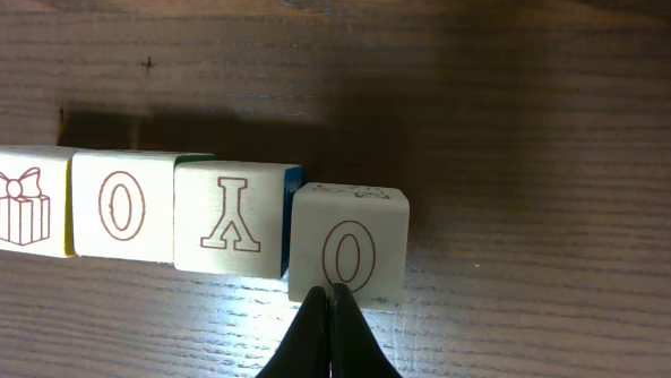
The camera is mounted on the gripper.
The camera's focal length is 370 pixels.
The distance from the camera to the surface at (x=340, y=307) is 0.081 m.
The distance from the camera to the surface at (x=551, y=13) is 0.112 m.
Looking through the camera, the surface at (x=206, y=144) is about 0.124 m away.
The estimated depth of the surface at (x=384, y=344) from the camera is 0.128 m.
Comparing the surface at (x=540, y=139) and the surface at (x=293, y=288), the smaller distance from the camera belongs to the surface at (x=293, y=288).
